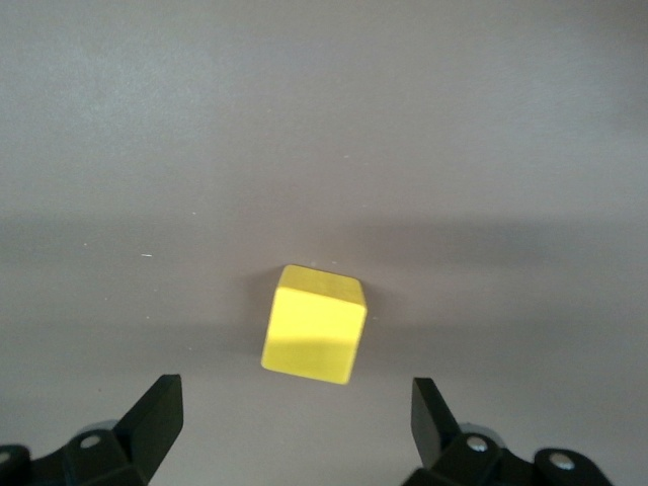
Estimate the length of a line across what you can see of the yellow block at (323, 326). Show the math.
Physical size ≈ 5.1 cm
Edges: (269, 314), (361, 335)
Apparent size = √((361 − 269)² + (335 − 314)²) = 94 px
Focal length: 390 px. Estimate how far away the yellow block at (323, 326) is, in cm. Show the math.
Distance from the camera = focal length × physical size / apparent size = 390 × 5.1 / 94 = 21.2 cm
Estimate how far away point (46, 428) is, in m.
0.28
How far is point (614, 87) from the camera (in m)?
0.23
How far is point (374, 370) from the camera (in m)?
0.27
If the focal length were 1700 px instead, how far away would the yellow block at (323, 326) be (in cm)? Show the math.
Distance from the camera = focal length × physical size / apparent size = 1700 × 5.1 / 94 = 92.2 cm
